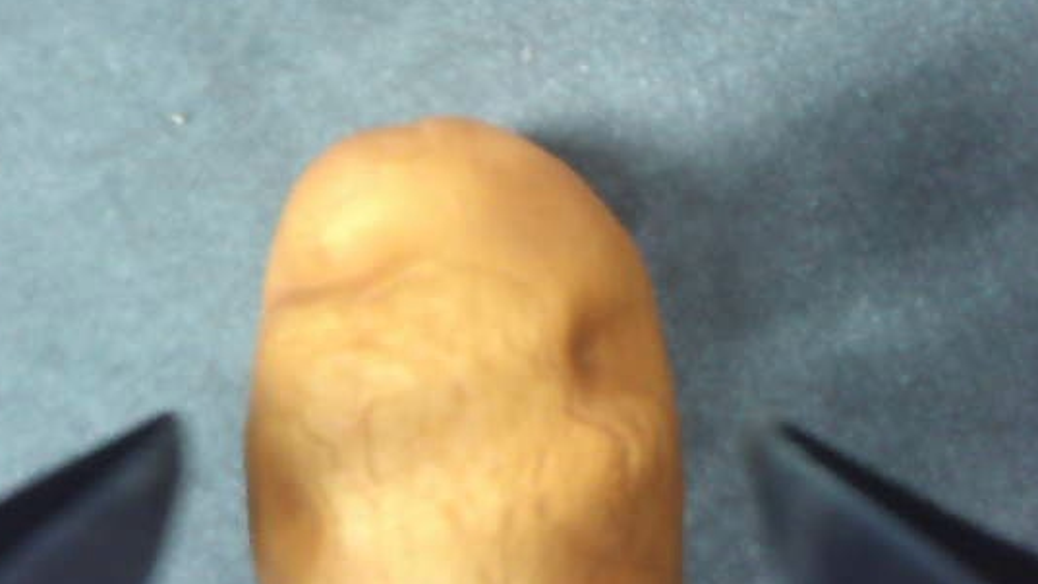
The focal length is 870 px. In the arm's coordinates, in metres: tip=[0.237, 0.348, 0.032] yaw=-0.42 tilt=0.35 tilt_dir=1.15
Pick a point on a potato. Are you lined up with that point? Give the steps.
Potato: at (462, 459)
Going straight down, the gripper lands at: (480, 432)
Offset right in the image ≈ -0.003 m
Offset up in the image ≈ 0.006 m (measured parallel to the ground, though from here the point appears below the landing spot)
Image right, in the arm's axes = (cos(yaw), sin(yaw)) = (cos(-0.42), sin(-0.42)) = (0.913, -0.408)
Image up, in the arm's axes = (-sin(yaw), cos(yaw)) = (0.408, 0.913)
Move = offset right × image right + offset up × image up = -0.003 × (0.913, -0.408) + 0.006 × (0.408, 0.913) = (0.000, 0.007) m
Target = tip + move = (0.237, 0.348) + (0.000, 0.007) = (0.237, 0.355) m
Length of the move = √(0.000² + 0.007²) = 0.007 m
Lined up (within 0.02 m)? 0.007 < 0.02, so yes
